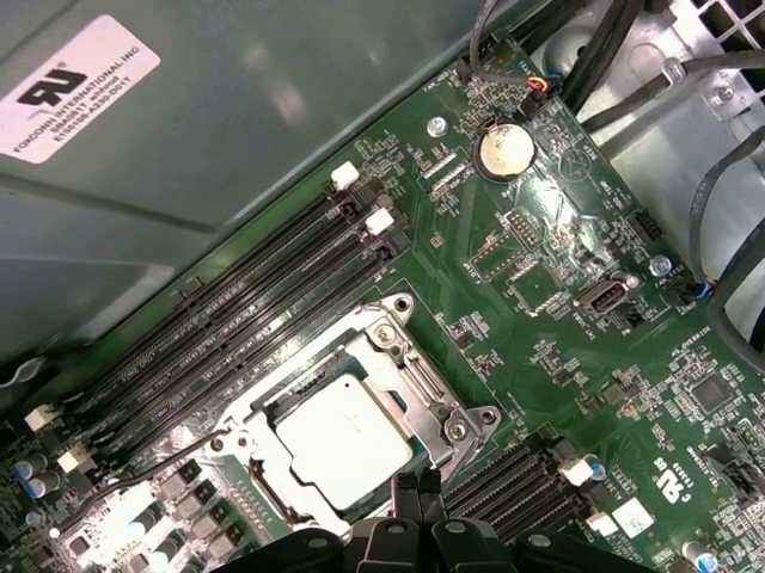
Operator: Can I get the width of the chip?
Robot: ~42mm
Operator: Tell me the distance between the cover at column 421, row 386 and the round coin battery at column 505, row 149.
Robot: ~94mm
